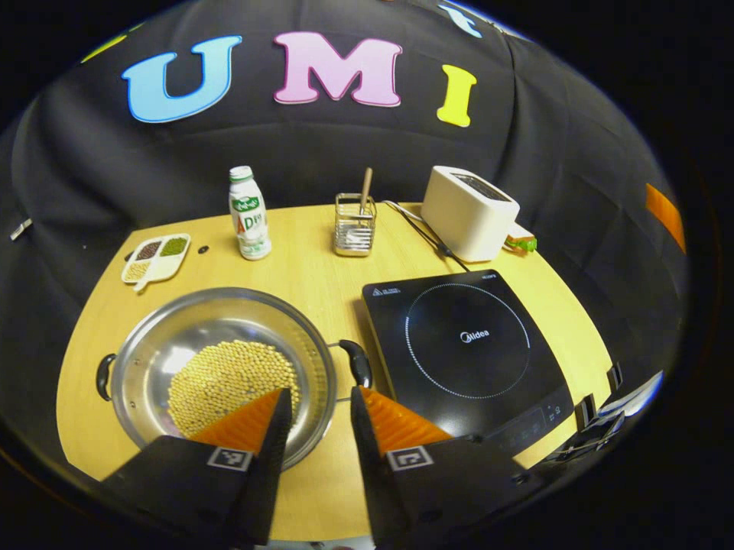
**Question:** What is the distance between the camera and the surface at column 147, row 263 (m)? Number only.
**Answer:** 0.369

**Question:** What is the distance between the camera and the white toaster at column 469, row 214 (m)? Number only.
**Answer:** 0.430

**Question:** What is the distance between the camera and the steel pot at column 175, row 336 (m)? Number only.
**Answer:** 0.255

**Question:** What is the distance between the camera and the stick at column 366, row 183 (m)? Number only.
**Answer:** 0.469

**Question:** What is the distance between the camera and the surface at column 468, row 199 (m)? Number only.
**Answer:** 0.422

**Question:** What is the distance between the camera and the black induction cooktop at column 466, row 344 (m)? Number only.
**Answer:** 0.281

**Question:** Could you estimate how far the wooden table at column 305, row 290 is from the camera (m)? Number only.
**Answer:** 0.403

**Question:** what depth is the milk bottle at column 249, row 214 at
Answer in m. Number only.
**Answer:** 0.374

